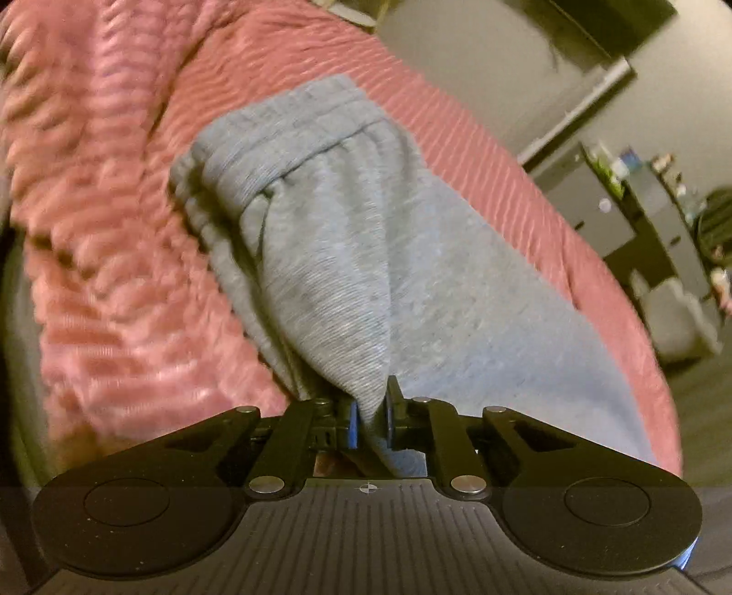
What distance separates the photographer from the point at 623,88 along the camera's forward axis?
3.068ft

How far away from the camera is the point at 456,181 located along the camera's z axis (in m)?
0.353

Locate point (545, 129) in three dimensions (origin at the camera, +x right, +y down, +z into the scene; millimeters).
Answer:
(820, -822, 1315)

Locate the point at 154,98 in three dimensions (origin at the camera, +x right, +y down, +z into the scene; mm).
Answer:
(-147, -140, 168)

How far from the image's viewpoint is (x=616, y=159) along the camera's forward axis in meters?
1.206

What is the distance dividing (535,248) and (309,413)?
14.57 inches

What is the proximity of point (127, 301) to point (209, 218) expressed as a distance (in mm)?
74

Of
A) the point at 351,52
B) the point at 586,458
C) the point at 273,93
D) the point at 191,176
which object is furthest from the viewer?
the point at 351,52

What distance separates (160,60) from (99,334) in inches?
7.58

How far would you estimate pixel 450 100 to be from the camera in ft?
1.440

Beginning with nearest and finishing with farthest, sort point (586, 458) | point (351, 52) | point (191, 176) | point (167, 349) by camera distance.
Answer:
point (586, 458) < point (167, 349) < point (191, 176) < point (351, 52)

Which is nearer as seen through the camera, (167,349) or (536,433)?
(536,433)

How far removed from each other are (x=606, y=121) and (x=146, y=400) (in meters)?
1.810

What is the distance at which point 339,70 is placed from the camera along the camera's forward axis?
333mm

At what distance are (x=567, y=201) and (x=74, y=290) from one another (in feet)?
5.053

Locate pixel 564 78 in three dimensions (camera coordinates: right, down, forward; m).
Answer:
(0.891, -1.039, 1.140)

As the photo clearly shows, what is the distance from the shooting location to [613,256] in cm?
127.1

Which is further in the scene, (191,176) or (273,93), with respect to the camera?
(273,93)

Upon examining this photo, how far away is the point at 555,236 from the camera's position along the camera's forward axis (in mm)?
432

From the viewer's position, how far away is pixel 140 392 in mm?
113

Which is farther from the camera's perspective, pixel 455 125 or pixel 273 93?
pixel 455 125

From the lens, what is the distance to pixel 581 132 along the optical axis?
1163mm

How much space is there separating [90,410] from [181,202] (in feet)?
0.458
